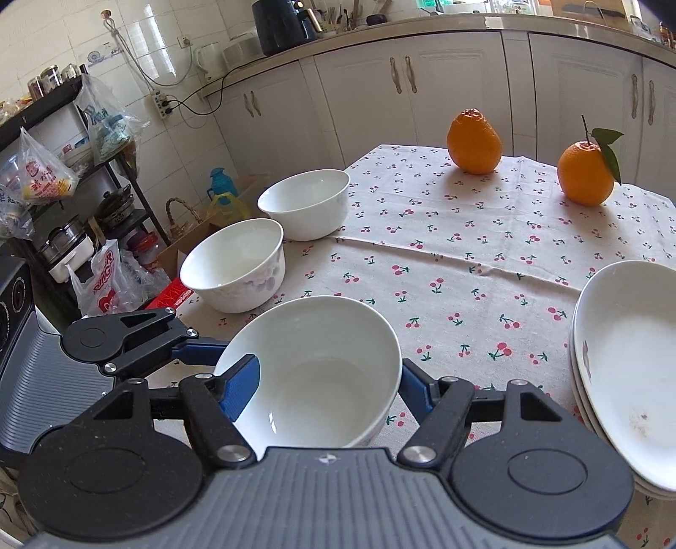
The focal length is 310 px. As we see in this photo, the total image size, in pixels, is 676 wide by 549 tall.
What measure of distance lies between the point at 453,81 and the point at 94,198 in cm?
166.6

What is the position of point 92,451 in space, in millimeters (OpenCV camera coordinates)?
(-49, 33, 45)

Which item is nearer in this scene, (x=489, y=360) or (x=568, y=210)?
(x=489, y=360)

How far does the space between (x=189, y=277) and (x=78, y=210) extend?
4.818 feet

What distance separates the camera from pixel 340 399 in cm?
16.5

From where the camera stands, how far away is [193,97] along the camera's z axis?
145.3cm

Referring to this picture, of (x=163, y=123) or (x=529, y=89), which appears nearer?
(x=529, y=89)

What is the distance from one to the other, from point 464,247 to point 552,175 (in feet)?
0.786

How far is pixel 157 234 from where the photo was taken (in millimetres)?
1340

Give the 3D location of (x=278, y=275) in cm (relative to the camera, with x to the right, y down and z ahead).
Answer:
(-4.6, -1.3, 29.2)

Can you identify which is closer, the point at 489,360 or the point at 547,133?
the point at 489,360

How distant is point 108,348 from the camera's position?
147mm

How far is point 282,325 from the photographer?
7.39 inches

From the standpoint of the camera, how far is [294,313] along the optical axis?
0.609 feet

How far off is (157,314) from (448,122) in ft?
3.611

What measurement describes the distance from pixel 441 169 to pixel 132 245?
1458mm

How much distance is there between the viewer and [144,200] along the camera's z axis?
1184 millimetres

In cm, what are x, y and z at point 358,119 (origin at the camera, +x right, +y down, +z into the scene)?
(12.8, -69.4, 114.6)

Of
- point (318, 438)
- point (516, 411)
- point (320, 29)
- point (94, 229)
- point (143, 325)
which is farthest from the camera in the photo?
point (94, 229)

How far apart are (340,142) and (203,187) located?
90.5 centimetres

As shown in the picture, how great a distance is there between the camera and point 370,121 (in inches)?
44.22

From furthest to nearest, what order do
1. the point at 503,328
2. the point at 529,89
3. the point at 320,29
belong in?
the point at 320,29 > the point at 529,89 > the point at 503,328

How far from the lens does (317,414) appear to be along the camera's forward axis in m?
0.163
